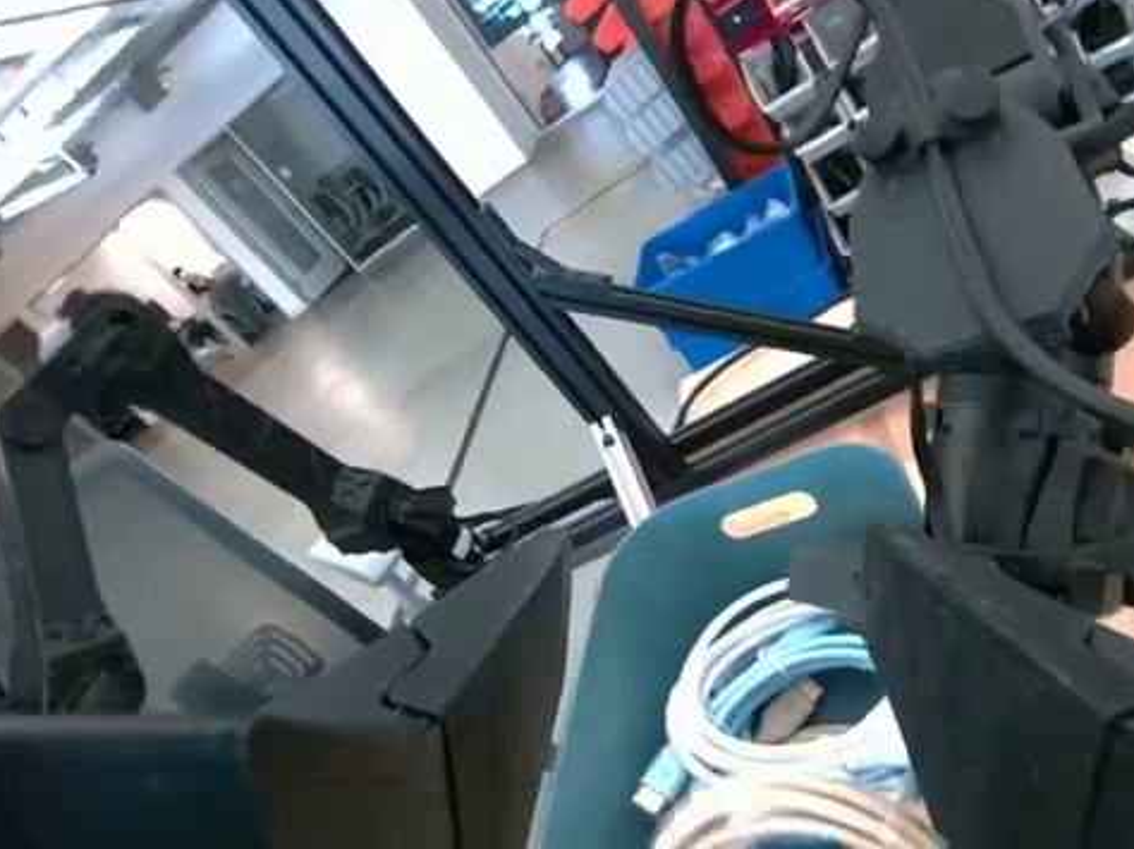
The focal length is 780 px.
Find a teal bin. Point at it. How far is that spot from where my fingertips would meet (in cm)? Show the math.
Where the fingertips would meet: at (716, 555), depth ≈ 10.9 cm
Teal bin: at (687, 570), depth ≈ 46.8 cm
Forward = object depth - fingertip depth = 46.8 - 10.9 = 35.9 cm
Right of the fingertips ≈ 1.8 cm
Down from the fingertips ≈ 7.0 cm
Total distance = √(forward² + right² + down²) = √(35.9² + 1.8² + 7.0²) = 36.6 cm
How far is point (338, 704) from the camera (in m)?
0.06
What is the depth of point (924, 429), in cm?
27.1
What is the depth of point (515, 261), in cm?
55.5
